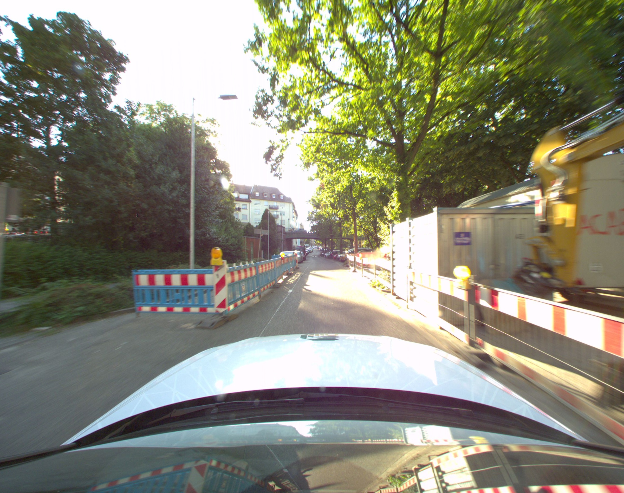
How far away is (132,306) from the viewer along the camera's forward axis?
6.00 meters

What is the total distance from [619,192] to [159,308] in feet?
31.4

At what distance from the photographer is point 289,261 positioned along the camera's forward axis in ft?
45.8

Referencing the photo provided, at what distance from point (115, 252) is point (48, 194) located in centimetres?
305

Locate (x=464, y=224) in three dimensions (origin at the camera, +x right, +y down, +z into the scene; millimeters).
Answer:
(2835, -382, 4453)

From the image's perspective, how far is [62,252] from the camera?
27.6 feet

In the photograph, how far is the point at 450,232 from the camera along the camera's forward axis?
4.43 metres

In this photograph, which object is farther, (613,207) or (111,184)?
(111,184)

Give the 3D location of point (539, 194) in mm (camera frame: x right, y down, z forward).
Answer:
(3252, -728, 3399)

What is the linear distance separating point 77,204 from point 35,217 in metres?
1.27

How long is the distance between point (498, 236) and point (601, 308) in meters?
3.28

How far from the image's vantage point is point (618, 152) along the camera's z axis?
14.0ft

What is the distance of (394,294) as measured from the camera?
7250 millimetres

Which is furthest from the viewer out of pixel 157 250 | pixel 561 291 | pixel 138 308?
pixel 157 250

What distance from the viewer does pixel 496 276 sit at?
4436 mm

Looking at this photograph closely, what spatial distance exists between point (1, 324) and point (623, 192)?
11.6 meters

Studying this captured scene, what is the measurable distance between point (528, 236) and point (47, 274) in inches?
493

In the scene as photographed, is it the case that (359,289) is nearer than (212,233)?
Yes

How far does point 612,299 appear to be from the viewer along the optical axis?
563 centimetres

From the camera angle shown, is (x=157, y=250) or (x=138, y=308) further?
(x=157, y=250)

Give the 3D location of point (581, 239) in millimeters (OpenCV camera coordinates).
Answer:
(4884, -94, 4295)

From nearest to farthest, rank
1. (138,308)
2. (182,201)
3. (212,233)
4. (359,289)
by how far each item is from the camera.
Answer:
(138,308)
(359,289)
(182,201)
(212,233)

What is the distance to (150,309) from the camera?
541 cm
